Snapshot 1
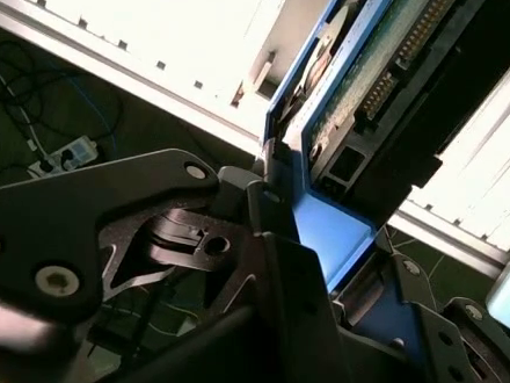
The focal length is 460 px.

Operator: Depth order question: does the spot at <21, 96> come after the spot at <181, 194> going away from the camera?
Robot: yes
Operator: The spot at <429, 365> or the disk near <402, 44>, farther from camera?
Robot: the disk near <402, 44>
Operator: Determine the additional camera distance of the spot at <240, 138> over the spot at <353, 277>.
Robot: approximately 347 mm
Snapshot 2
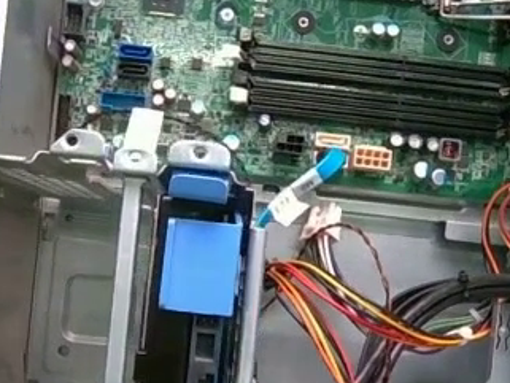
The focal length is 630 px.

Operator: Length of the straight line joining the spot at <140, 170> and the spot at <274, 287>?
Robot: approximately 139 mm
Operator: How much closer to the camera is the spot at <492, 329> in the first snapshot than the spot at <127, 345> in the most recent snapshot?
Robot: 67 mm
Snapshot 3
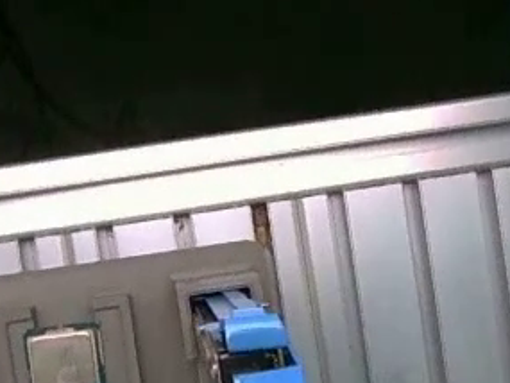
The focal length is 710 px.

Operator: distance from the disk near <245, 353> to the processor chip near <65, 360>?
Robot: approximately 156 mm
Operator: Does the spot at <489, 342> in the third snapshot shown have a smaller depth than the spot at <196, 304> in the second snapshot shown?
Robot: no
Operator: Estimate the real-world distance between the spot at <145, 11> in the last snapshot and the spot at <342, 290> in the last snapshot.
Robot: approximately 918 mm
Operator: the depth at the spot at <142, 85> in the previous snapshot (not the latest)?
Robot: approximately 323 mm
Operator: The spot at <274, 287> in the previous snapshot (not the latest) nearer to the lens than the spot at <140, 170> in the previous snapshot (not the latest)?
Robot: no
